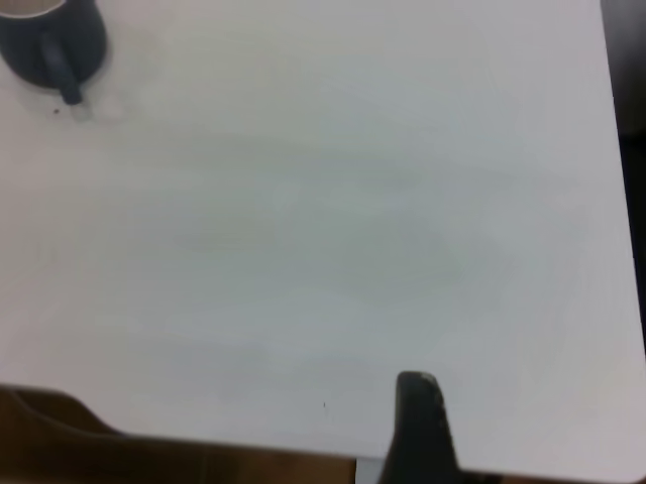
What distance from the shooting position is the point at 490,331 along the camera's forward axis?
19.29 inches

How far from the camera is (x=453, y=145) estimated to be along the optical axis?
0.56 metres

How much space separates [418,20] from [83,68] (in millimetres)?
320

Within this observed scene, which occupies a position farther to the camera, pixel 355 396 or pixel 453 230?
pixel 453 230

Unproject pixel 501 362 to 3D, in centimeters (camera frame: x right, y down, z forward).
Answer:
(14.3, 9.0, 48.0)

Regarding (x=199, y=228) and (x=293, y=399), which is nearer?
(x=293, y=399)

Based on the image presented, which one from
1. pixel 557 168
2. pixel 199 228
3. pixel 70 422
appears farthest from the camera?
pixel 557 168

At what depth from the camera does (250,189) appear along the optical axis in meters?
0.53

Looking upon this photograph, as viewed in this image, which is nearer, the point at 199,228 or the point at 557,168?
the point at 199,228

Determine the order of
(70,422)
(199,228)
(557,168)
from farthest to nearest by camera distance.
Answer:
(557,168), (199,228), (70,422)

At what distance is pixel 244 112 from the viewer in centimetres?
56.0

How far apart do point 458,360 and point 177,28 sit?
1.319ft

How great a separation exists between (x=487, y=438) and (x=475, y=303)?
0.10 meters

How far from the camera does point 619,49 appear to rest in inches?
32.73

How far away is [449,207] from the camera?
532 mm

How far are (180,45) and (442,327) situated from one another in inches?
14.02

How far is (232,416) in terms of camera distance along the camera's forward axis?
1.490ft

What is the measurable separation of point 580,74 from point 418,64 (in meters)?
0.16

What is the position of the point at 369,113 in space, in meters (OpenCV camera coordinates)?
(0.048, -0.124, 0.567)

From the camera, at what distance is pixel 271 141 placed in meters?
0.55

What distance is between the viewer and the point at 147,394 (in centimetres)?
45.8

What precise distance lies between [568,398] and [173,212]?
1.141ft

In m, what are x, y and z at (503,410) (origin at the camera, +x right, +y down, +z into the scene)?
(0.140, 0.124, 0.466)
